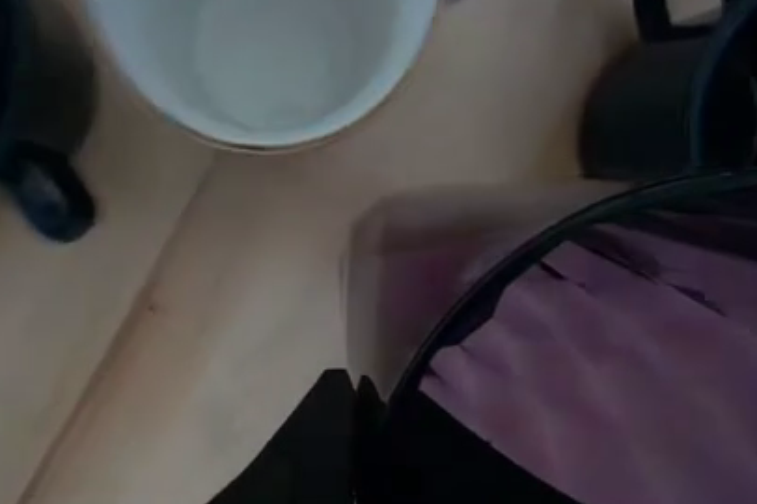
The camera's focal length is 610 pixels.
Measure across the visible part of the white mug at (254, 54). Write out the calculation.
Physical span ≈ 8.3 cm
Edge pixels: (109, 54), (416, 54)
Span in the image = 416 − 109 = 307 px
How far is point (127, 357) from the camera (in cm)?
29.3
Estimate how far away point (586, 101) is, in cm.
27.6
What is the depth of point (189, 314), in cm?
29.0
